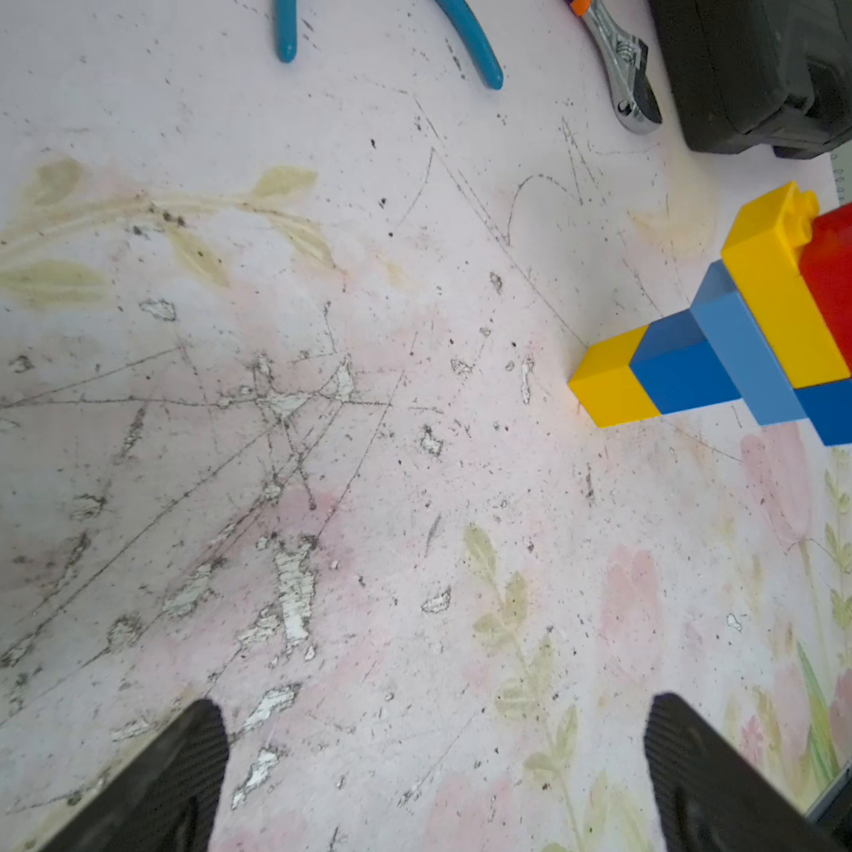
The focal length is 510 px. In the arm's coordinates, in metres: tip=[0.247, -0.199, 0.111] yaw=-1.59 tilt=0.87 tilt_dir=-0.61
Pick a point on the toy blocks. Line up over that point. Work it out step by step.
Toy blocks: pixel (764, 328)
Going straight down, the gripper lands at: (281, 651)
Offset right in the picture ~ 0.147 m
Offset up in the picture ~ 0.109 m
Picture right, in the arm's axes = (cos(yaw), sin(yaw)) = (cos(-1.59), sin(-1.59)) = (-0.019, -1.000)
Picture up, in the arm's axes = (-sin(yaw), cos(yaw)) = (1.000, -0.019)
Move = offset right * picture right + offset up * picture up = 0.147 * (-0.019, -1.000) + 0.109 * (1.000, -0.019) = (0.106, -0.149) m
New position = tip + move = (0.247, -0.199) + (0.106, -0.149) = (0.353, -0.348) m
Length of the move = sqrt(0.106**2 + (-0.149)**2) = 0.183 m
Lined up before the move (within 0.02 m)? 0.183 >= 0.02, so no
